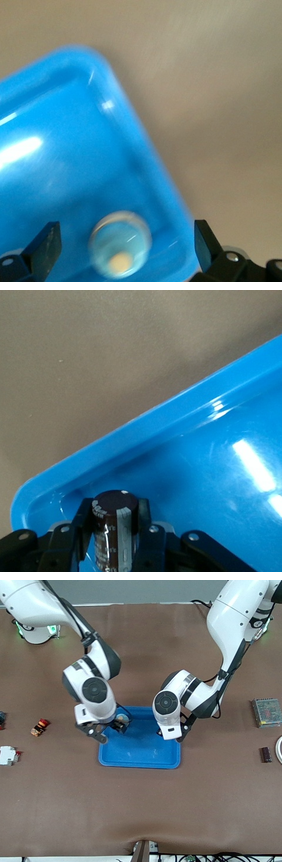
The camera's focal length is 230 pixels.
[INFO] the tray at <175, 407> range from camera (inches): 4.9
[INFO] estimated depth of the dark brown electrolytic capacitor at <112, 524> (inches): 5.1
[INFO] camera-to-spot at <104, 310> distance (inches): 6.1
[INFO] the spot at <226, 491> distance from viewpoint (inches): 6.1
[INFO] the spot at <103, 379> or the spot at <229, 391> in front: spot at <229, 391>
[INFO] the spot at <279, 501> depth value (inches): 6.0
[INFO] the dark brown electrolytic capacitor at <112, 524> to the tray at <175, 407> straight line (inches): 2.9
